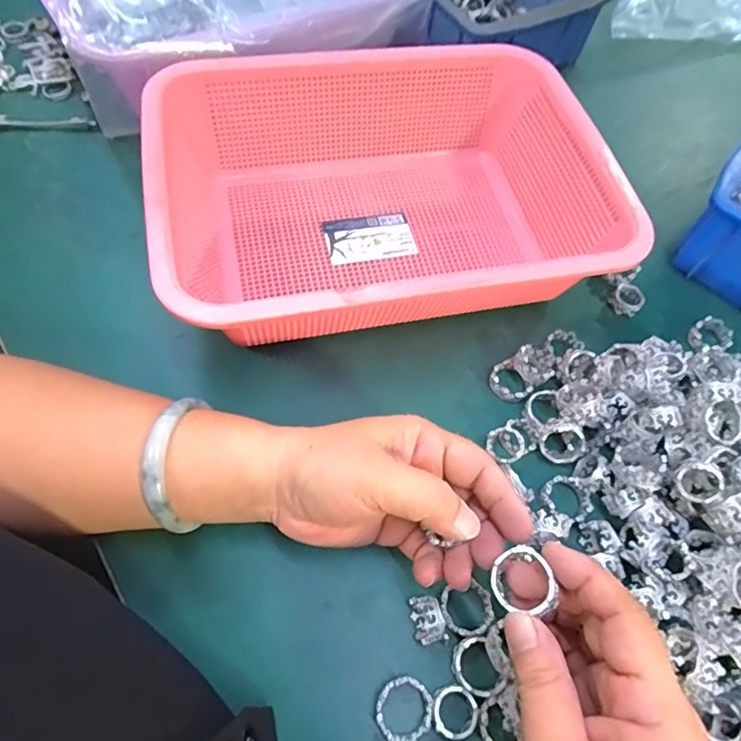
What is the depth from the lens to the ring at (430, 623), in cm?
27.1
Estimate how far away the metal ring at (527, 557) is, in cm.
22.3
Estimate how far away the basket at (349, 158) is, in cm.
36.4
